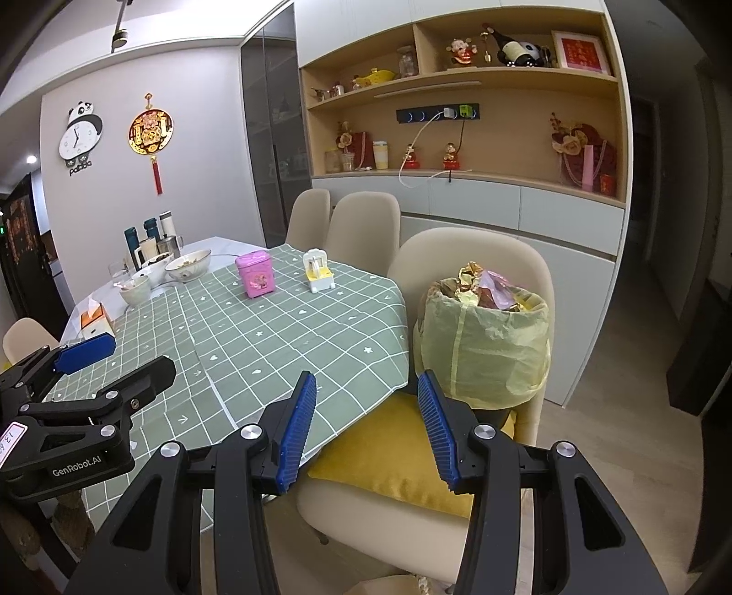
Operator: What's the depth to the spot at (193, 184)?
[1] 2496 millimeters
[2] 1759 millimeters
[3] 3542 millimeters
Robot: [2] 1759 millimeters
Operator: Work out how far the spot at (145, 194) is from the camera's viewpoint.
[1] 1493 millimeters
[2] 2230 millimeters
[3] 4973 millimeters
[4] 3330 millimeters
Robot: [1] 1493 millimeters
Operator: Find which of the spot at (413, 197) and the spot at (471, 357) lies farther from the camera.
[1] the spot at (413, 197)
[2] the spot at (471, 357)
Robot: [1] the spot at (413, 197)
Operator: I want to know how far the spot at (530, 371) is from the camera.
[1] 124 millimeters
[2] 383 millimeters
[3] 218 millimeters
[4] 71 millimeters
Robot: [2] 383 millimeters
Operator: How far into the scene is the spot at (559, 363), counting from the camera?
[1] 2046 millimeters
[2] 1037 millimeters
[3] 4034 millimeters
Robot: [2] 1037 millimeters
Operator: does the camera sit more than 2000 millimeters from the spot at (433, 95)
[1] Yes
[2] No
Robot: [2] No
